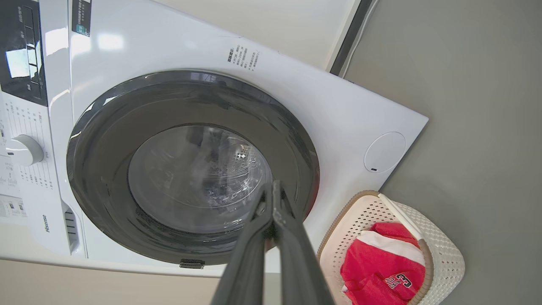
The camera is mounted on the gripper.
<question>In terms of depth, which comes first from the camera: point x=344, y=145 or point x=82, y=141?</question>
<answer>point x=82, y=141</answer>
<question>In terms of depth, which comes first from the camera: point x=120, y=17 or point x=388, y=252?</question>
<answer>point x=120, y=17</answer>
<question>In terms of depth, which comes first from the camera: point x=363, y=159 or point x=182, y=65?</question>
<answer>point x=182, y=65</answer>
